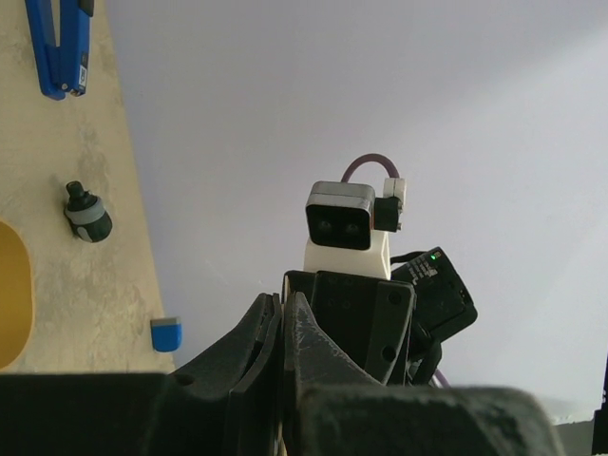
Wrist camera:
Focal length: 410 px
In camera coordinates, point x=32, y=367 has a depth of 0.352 meters.
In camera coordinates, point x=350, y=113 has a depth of 0.682 meters.
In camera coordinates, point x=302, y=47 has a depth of 0.648 meters.
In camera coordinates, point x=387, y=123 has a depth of 0.694 meters.
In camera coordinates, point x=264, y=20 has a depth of 0.634 meters.
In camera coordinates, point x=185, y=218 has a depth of 0.699 meters.
